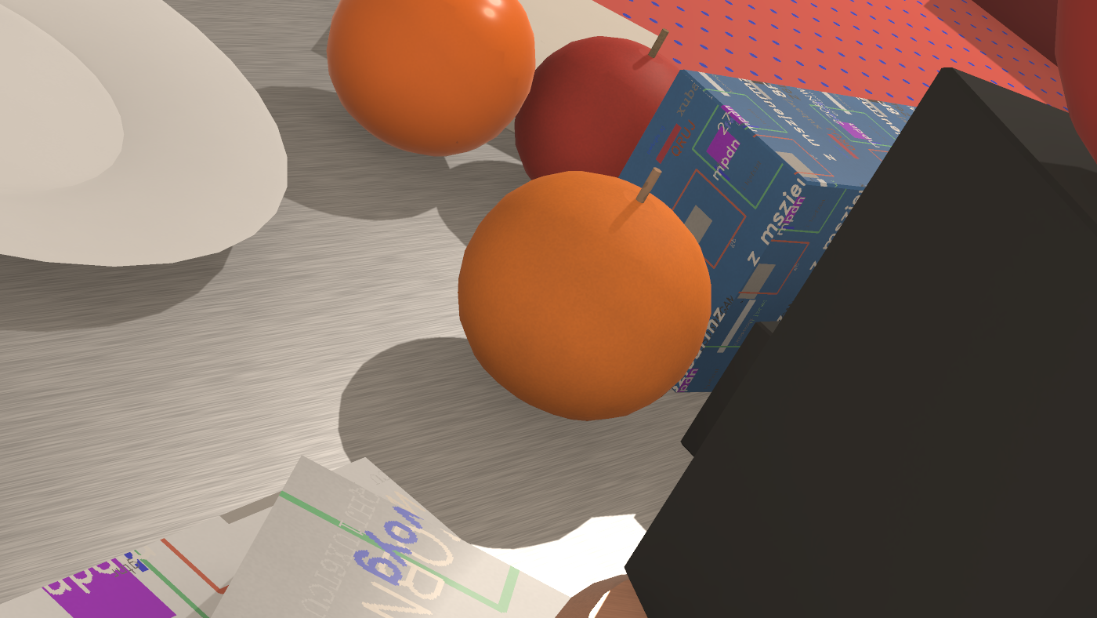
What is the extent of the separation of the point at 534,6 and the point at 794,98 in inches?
6.75

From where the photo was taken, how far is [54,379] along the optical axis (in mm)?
469

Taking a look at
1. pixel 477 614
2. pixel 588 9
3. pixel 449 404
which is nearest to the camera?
pixel 477 614

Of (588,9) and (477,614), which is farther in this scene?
(588,9)

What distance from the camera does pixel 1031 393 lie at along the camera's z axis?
0.247 m

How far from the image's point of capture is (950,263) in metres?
0.265

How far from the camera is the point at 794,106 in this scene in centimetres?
64.3

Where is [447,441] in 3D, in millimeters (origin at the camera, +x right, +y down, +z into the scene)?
(-26, 35, 531)

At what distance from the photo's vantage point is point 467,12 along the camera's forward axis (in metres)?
0.638

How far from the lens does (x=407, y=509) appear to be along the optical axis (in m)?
0.423

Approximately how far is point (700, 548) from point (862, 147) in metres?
0.363

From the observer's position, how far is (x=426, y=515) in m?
0.424

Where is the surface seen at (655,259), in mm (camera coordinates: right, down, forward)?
(28, -13, 538)

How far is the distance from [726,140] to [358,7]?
12.8 cm

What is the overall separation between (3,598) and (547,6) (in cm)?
45.0

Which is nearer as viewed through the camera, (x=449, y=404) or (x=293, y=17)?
(x=449, y=404)

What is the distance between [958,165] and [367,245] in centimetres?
35.2

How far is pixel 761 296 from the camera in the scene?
61.2 centimetres

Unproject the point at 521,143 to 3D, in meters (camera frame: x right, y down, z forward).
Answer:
(-0.009, -0.055, 0.683)

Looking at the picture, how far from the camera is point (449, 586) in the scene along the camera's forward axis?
1.159 feet

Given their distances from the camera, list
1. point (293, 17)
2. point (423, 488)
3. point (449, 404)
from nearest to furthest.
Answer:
point (423, 488)
point (449, 404)
point (293, 17)

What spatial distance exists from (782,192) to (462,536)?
15.9cm
